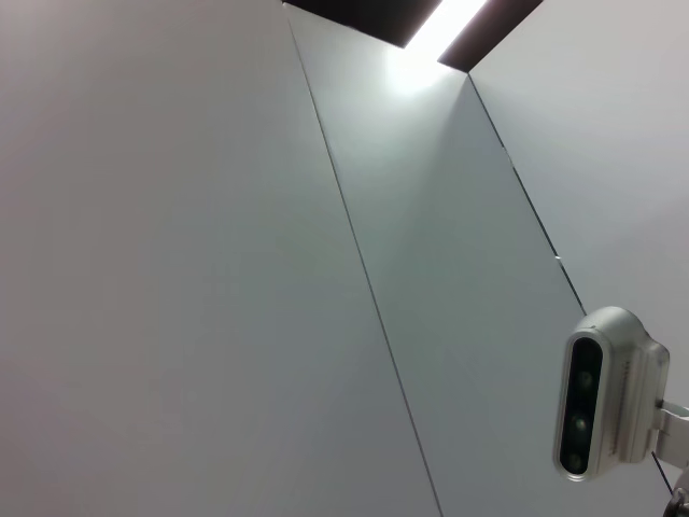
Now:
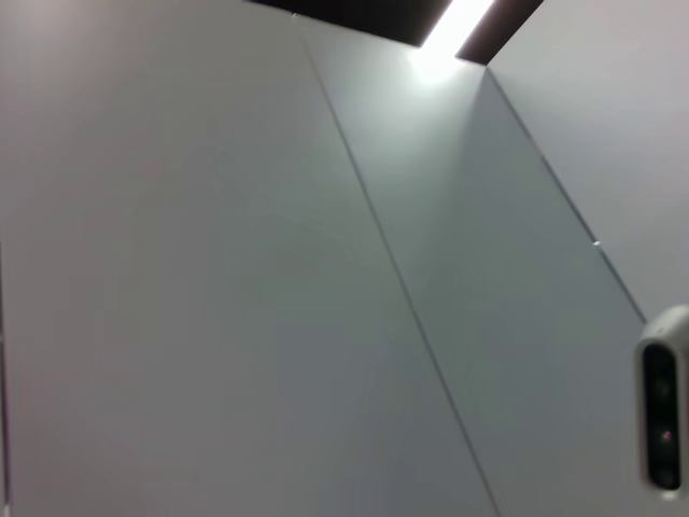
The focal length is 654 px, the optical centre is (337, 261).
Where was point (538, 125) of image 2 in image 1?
[513, 137]
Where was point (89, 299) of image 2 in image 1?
[60, 274]
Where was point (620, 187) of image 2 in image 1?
[586, 206]
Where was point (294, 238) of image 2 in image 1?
[268, 229]
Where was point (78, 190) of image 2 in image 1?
[55, 162]
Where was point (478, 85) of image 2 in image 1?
[459, 92]
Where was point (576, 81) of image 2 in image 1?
[553, 98]
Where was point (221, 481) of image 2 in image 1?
[178, 463]
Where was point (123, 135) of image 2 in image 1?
[104, 111]
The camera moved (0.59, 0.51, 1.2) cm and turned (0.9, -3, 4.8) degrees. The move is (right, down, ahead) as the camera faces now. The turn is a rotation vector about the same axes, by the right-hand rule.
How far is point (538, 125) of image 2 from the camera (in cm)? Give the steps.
In image 1: (513, 137)
Lens distortion: small
Without the rotation = (513, 137) rotated by (-0.9, 3, -4.8) degrees = (539, 130)
Shift in y = 130 - 125 = 5 px, too small to triangulate
Depth ≈ 114.2 cm
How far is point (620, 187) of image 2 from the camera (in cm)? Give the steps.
In image 1: (586, 206)
Lens distortion: small
Without the rotation = (586, 206) rotated by (-0.9, 3, -4.8) degrees = (620, 193)
Shift in y = 193 - 187 = 6 px, too small to triangulate
Depth ≈ 99.3 cm
